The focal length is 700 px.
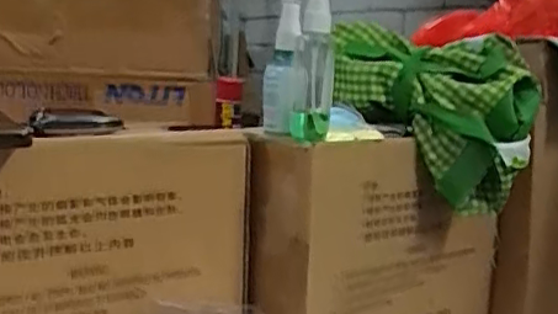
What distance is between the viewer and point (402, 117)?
713 millimetres

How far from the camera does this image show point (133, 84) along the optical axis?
79.9 centimetres

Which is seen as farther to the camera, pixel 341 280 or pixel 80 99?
pixel 80 99

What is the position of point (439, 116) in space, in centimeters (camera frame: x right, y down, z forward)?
(14.8, -3.8, 64.6)

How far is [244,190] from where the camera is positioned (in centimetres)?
61.9

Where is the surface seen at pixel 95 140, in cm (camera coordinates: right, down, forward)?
(-14.4, -1.3, 54.9)

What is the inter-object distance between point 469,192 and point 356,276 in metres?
0.134

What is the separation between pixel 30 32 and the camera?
31.53 inches

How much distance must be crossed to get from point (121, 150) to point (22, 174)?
0.078m

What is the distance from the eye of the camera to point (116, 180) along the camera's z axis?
1.863ft

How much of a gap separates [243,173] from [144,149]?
95 mm

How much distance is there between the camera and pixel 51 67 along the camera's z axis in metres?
0.805

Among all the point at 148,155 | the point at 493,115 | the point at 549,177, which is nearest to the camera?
the point at 148,155

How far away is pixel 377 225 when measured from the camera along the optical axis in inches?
25.24

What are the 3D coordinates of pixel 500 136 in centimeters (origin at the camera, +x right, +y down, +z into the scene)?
(20.2, -1.9, 63.7)

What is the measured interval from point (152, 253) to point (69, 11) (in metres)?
0.306

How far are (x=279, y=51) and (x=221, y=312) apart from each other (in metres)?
0.239

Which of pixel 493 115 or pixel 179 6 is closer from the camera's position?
pixel 493 115

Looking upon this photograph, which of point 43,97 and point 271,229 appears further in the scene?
point 43,97

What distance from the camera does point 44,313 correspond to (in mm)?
538

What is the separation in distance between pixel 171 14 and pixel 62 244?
1.012 ft

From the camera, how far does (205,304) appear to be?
61.0 centimetres

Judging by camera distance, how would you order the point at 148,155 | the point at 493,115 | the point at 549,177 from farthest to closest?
the point at 549,177 → the point at 493,115 → the point at 148,155
